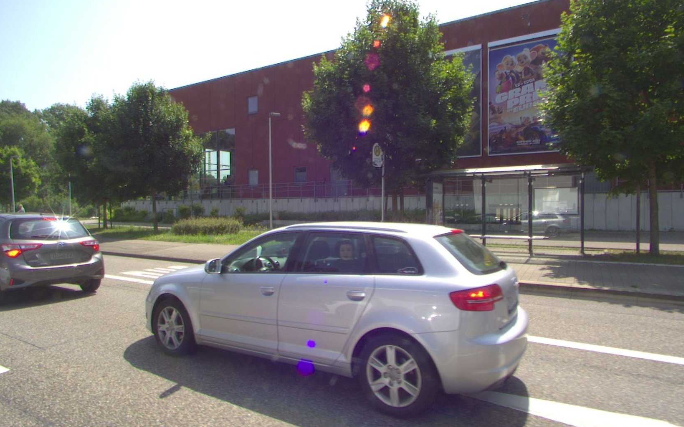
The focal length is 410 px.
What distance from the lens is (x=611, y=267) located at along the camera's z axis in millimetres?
9491

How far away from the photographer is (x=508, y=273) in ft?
10.8

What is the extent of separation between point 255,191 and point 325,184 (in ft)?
20.9

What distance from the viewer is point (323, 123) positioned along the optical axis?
44.0 feet

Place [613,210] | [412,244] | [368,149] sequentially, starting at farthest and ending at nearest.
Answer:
[613,210]
[368,149]
[412,244]

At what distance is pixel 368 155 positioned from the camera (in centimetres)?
1408

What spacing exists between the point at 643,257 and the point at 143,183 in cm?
2197

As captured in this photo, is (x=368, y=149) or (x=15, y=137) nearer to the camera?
(x=368, y=149)

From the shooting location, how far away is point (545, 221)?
21030 millimetres

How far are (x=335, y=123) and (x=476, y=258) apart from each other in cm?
1072

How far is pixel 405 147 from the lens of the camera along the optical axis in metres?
12.6

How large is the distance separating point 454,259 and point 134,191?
2377 cm

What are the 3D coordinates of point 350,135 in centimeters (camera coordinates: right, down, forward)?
(26, -236, 1276)

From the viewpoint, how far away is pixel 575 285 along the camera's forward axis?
783cm

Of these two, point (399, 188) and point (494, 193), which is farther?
point (494, 193)

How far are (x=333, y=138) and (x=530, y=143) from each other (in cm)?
1418

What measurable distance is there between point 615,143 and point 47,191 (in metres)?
93.4

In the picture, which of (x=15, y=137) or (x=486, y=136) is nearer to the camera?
(x=486, y=136)

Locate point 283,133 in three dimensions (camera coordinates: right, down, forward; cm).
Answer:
(-460, -604, 3181)

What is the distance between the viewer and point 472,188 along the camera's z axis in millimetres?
24517

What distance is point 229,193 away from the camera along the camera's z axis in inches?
1441

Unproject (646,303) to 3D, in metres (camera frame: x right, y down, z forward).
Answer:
(5.23, 1.49, 7.07)

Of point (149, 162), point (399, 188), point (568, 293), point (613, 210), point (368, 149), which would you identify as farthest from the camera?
point (149, 162)
